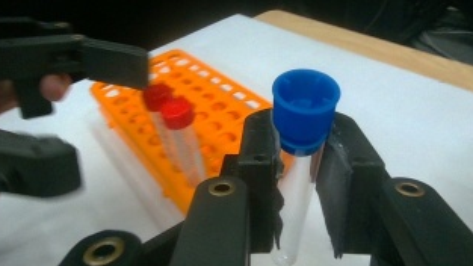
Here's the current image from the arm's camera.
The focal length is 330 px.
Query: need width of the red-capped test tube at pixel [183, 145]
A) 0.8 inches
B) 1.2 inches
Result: A)
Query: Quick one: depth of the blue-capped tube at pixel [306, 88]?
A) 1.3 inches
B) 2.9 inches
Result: B)
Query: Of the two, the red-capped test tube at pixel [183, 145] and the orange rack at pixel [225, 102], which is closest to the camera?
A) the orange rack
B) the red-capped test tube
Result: B)
